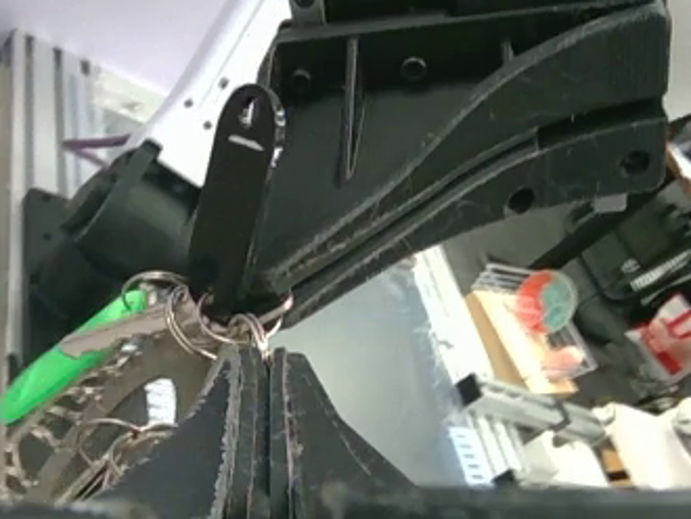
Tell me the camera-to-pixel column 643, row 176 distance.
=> approximately 21.9 cm
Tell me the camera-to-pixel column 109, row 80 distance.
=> approximately 81.4 cm
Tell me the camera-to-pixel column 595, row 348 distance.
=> approximately 369.6 cm
